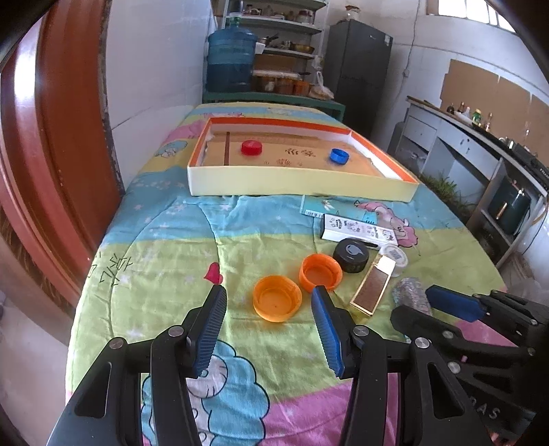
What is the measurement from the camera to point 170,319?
0.377 ft

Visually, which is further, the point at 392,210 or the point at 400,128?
the point at 400,128

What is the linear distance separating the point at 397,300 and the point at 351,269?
1.82 inches

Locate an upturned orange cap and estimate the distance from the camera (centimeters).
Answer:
[277,304], 13.3 centimeters

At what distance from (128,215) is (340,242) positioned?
0.668 ft

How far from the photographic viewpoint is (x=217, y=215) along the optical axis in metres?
0.19

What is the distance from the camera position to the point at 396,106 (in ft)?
5.58

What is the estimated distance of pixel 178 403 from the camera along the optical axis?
0.04 metres

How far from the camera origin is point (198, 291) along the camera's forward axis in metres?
0.13

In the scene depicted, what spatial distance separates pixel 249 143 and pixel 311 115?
1.550ft

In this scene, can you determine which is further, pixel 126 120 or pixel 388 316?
pixel 126 120

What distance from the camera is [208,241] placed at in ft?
0.55

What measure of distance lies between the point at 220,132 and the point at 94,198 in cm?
27.8

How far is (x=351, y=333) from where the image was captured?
0.246 ft

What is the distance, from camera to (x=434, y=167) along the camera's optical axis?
111.5 cm

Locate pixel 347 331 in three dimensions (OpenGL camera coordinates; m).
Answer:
(0.032, -0.040, -0.078)

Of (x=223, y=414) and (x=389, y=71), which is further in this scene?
(x=389, y=71)

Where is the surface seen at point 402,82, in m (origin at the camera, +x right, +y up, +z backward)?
(1.436, 1.658, -1.506)
